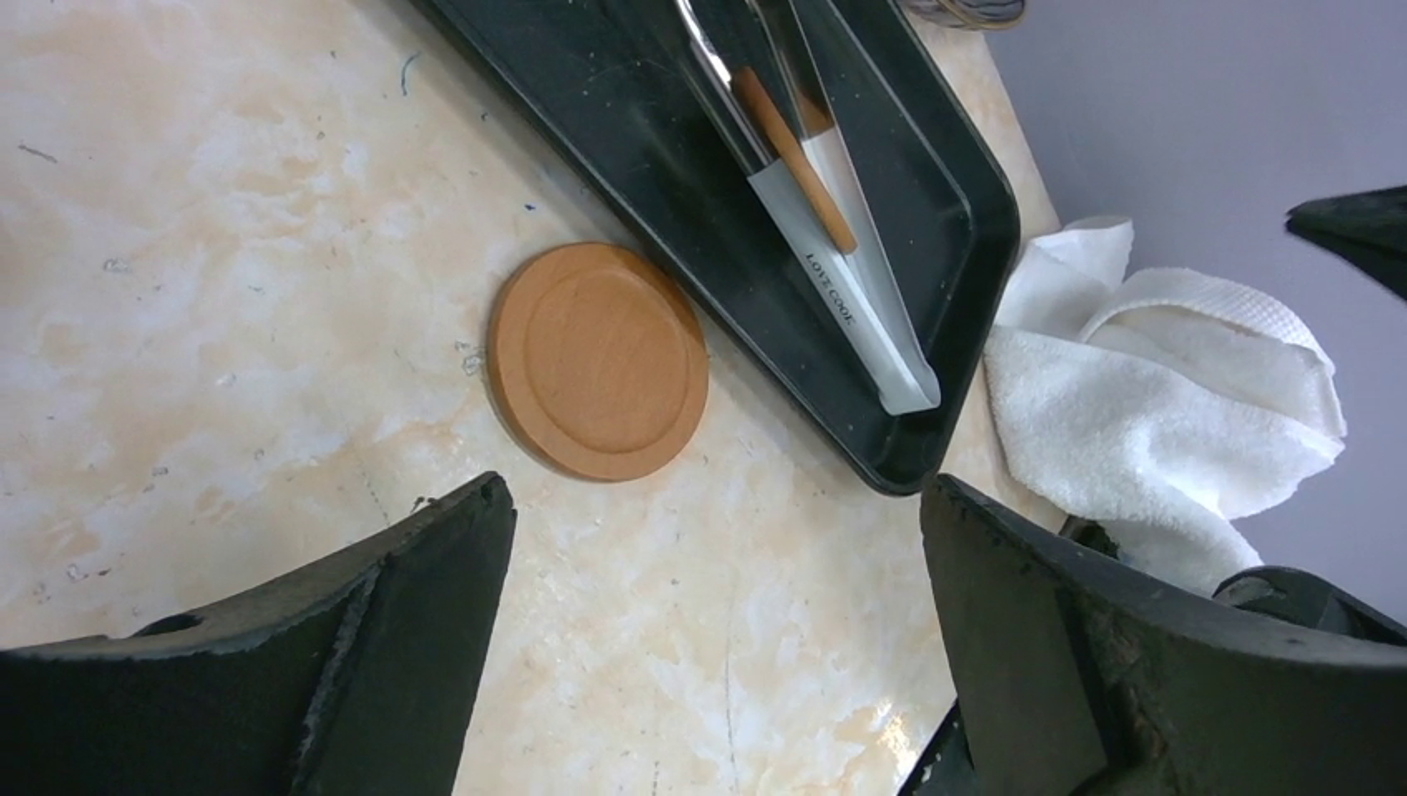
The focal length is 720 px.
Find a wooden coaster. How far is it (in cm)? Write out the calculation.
Position in the image: (598, 357)
Edges: (598, 244), (598, 478)
Span in the image = 478 - 244 = 234 px
Real span: about 8.7 cm
Distance from the camera = focal length * real span / span in the image = 720 * 8.7 / 234 = 26.8 cm
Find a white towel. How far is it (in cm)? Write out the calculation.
Position in the image: (1160, 373)
Edges: (1007, 291), (1290, 495)
Span in the image = sqrt((1290 - 1007)^2 + (495 - 291)^2) = 349 px
Real span: about 20.5 cm
Distance from the camera = focal length * real span / span in the image = 720 * 20.5 / 349 = 42.3 cm
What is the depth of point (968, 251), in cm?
44.3
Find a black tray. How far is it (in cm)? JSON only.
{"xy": [573, 53], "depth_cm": 28.4}
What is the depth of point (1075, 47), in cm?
53.6
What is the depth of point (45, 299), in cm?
17.6
